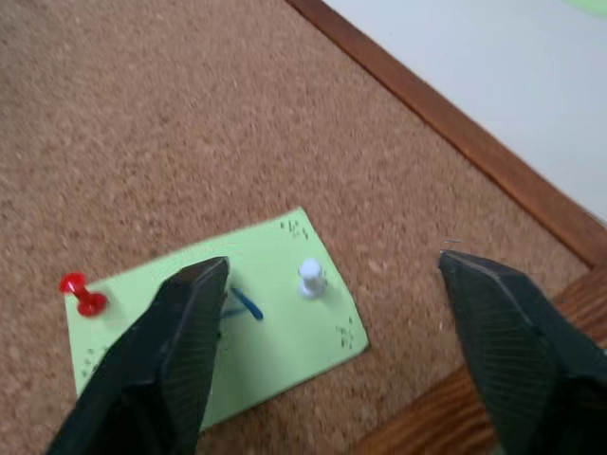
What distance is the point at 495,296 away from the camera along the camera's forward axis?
0.263ft

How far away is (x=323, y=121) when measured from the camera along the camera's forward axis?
15.4 cm

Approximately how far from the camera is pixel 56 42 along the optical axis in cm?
17.5

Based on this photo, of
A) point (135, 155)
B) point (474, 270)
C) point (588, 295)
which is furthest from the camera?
point (135, 155)

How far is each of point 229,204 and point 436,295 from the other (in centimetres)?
7.3

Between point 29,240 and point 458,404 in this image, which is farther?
point 29,240

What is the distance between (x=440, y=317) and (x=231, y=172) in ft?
0.278

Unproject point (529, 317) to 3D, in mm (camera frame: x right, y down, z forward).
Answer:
(43, 16, 69)

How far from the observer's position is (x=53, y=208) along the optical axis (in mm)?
123

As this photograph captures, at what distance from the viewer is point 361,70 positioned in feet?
0.579

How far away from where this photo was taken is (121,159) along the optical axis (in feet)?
0.447

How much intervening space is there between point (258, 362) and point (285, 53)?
14.6 cm

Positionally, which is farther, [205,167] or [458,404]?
[205,167]

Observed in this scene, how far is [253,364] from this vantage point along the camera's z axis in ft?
0.322

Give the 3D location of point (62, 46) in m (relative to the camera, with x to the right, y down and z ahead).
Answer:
(-0.112, -0.086, 0.173)

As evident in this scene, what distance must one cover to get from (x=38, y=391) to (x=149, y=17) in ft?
0.594

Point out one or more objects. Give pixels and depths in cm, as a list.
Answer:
- red pushpin (83, 294): 9.9 cm
- white pushpin (310, 278): 10.2 cm

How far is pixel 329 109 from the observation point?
0.521ft
